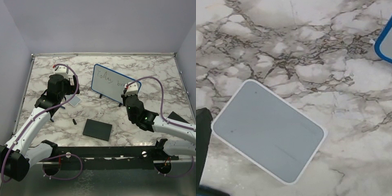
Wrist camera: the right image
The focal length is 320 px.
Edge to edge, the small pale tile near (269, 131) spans 7cm.
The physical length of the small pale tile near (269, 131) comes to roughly 10cm.
